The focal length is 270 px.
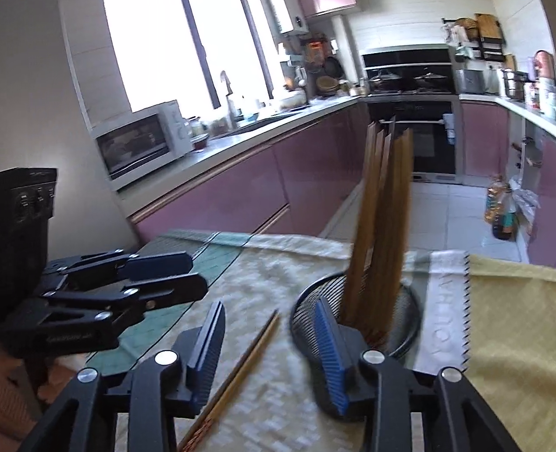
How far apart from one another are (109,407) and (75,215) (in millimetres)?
582

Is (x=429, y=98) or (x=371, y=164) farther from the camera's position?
(x=429, y=98)

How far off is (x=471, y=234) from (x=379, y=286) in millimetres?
1699

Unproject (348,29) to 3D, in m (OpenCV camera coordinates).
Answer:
(0.744, -2.047, 2.178)

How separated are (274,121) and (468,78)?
1687mm

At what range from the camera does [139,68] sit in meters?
1.22

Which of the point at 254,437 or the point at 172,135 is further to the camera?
the point at 172,135

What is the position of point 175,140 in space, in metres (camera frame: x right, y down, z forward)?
(-0.400, -0.343, 0.974)

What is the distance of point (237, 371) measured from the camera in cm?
24.4

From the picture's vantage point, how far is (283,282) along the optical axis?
13.89 inches

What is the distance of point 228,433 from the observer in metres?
0.18

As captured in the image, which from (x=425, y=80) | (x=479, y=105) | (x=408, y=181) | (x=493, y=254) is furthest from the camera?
(x=425, y=80)

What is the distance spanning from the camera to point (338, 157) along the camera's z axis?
1877 millimetres

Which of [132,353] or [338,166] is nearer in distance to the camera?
[132,353]

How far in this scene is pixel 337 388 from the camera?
0.07 m

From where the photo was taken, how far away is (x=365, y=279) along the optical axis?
181 millimetres

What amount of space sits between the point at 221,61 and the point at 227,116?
63.2 centimetres

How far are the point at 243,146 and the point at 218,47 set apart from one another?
1.32 metres

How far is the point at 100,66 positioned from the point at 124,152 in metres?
0.62

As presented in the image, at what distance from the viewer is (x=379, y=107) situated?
6.726 feet

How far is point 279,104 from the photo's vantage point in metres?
2.02

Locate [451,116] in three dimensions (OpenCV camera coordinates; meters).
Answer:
(1.410, -0.900, 1.721)

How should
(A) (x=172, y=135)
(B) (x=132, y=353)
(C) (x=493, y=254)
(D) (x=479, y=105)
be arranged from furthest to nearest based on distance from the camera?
(D) (x=479, y=105) → (C) (x=493, y=254) → (A) (x=172, y=135) → (B) (x=132, y=353)
